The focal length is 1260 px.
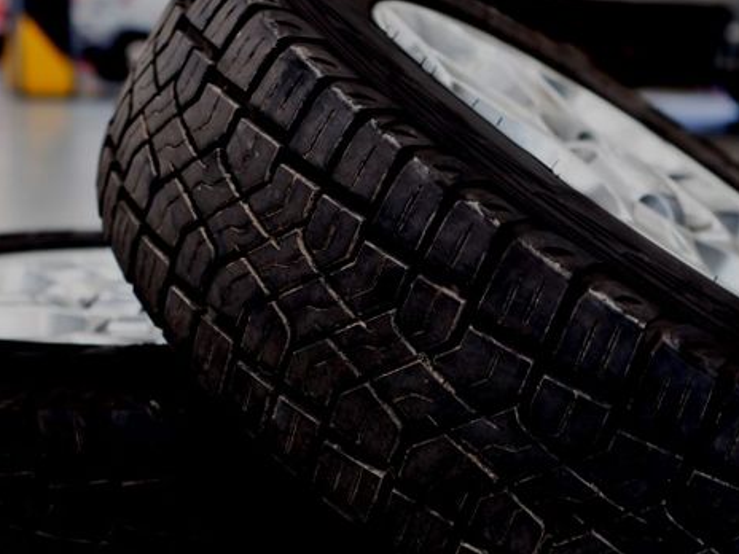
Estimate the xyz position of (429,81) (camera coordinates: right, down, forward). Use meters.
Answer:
(0.04, -0.14, 0.92)

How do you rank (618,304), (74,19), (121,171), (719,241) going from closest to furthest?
(618,304) → (121,171) → (719,241) → (74,19)

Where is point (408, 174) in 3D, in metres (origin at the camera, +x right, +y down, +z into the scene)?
(0.02, -0.06, 0.75)

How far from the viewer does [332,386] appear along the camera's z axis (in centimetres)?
76

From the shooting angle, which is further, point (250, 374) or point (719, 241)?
point (719, 241)

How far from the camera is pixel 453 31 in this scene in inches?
51.9

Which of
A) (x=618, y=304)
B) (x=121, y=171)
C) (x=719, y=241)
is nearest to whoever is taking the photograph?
(x=618, y=304)

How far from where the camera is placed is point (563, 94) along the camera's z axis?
1.40 metres

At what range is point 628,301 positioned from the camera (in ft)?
2.35

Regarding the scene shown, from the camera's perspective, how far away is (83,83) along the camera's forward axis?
9.13 m

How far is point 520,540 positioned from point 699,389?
0.14 metres

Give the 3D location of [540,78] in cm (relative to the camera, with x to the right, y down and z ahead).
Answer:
(19, -21, 138)

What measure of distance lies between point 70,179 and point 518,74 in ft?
8.75

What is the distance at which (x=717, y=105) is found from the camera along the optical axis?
29.1 ft

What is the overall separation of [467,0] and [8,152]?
3430mm

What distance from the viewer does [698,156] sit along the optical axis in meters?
1.37

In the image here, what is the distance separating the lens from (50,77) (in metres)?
7.77

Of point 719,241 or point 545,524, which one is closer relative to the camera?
point 545,524

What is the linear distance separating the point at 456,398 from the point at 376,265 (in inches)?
3.7

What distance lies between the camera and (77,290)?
1381 millimetres

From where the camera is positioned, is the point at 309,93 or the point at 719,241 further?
the point at 719,241

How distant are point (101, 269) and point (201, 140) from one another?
0.60m

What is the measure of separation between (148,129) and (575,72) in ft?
2.01
